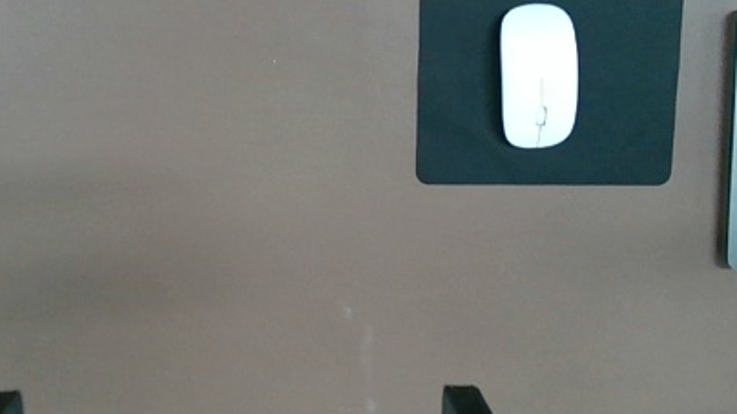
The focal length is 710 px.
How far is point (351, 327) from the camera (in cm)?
59.6
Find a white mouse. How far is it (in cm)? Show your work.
Pixel: (537, 39)
Opposite edges: (539, 4), (539, 146)
Span in the image = 146 - 4 = 142 px
Actual span ≈ 11.2 cm
Distance = focal length · actual span / span in the image = 710 · 11.2 / 142 = 56.0 cm
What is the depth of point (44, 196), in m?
0.58
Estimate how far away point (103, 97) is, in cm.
57.1
